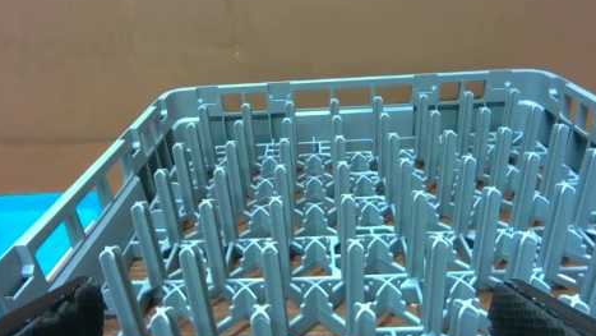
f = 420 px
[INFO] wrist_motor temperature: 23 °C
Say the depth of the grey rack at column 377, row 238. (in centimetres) 36.0 cm
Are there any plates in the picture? No, there aren't any.
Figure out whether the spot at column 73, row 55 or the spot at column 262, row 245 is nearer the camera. The spot at column 262, row 245
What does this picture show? A grey plastic rack with rows of upright pegs sits in front of a plain brown background, with dark gripper tips at the lower corners.
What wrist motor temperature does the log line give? 23 °C
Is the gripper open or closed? The gripper is open.
